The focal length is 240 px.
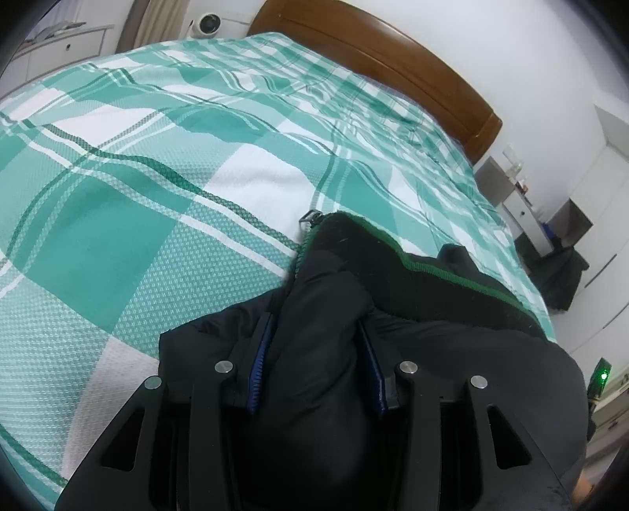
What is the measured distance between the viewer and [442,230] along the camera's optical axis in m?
0.354

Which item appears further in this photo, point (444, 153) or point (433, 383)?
point (444, 153)

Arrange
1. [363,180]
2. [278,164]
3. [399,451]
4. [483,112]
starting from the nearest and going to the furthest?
[399,451] < [278,164] < [363,180] < [483,112]

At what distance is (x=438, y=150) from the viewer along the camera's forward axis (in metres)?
1.087

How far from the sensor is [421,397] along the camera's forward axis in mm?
64

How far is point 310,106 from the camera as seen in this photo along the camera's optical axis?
17.34 inches

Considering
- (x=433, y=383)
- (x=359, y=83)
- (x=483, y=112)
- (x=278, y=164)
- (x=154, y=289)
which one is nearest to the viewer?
(x=433, y=383)

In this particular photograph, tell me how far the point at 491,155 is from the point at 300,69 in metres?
1.632

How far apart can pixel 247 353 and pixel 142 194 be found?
0.114 meters

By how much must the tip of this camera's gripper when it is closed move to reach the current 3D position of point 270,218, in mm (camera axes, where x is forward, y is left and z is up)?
(31, 29, 63)

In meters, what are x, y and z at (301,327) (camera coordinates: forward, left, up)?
(0.104, 0.005, -0.030)

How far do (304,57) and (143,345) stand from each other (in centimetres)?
133.1

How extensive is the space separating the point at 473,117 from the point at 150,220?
6.331ft

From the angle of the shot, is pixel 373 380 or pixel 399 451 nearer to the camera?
pixel 399 451

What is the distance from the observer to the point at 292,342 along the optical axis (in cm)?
10.0

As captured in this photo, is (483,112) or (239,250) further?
(483,112)

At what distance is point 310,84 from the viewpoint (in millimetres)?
683

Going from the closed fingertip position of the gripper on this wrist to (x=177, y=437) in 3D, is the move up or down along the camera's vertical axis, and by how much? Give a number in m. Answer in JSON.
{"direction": "down", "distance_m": 0.023}

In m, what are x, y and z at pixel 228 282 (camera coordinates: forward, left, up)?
(0.118, 0.043, -0.011)

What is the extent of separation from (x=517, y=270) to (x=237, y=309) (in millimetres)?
861

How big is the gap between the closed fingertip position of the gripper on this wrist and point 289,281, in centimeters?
2.7

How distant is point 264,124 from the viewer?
0.845ft

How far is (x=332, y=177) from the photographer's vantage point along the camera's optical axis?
24.6 centimetres

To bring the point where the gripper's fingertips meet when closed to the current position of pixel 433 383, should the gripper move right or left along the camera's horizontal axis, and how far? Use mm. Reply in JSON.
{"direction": "right", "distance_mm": 43}

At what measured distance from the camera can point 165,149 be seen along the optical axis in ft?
0.490

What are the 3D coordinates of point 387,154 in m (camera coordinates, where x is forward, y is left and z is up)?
(0.514, -0.174, 0.248)

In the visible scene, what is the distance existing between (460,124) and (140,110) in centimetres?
181.9
